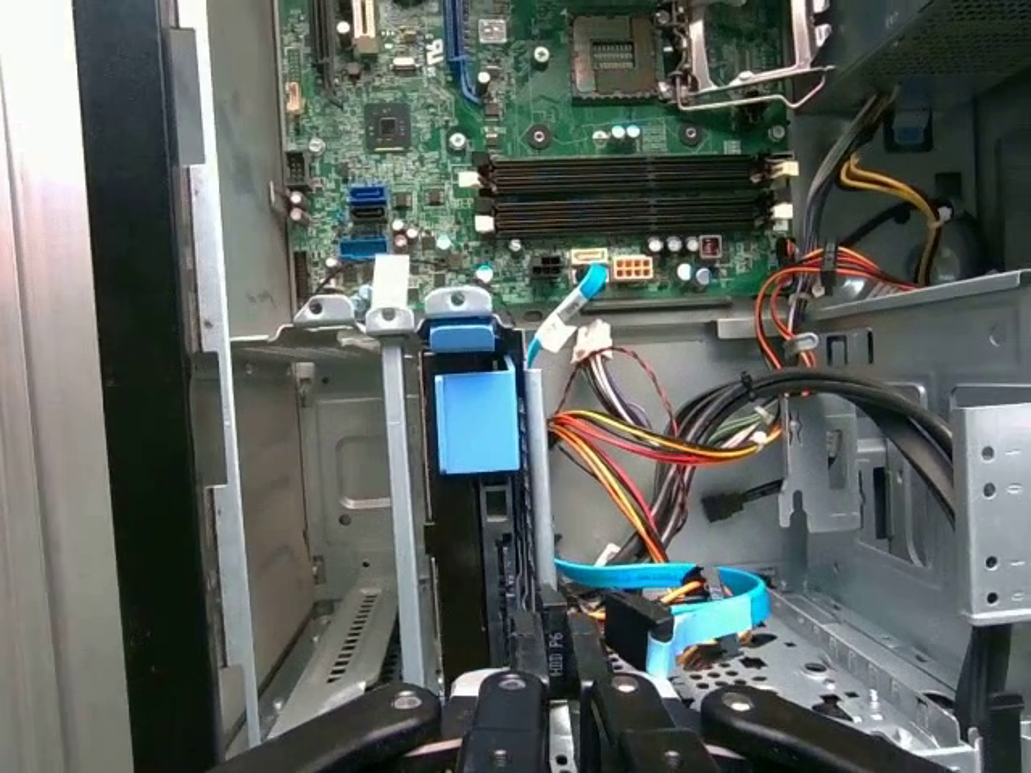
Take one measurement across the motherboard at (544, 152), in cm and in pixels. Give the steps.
Actual size ≈ 23.6 cm
Edges: (285, 152), (785, 152)
Size in pixels = 785 − 285 = 500 px
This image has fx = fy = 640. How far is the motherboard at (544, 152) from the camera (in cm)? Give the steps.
Distance from the camera = focal length × actual size / size in pixels = 640 × 23.6 / 500 = 30.2 cm
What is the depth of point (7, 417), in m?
0.306
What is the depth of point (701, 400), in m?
0.283
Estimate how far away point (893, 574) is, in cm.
25.8
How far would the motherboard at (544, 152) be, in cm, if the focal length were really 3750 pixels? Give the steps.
Distance from the camera = focal length × actual size / size in pixels = 3750 × 23.6 / 500 = 177.0 cm
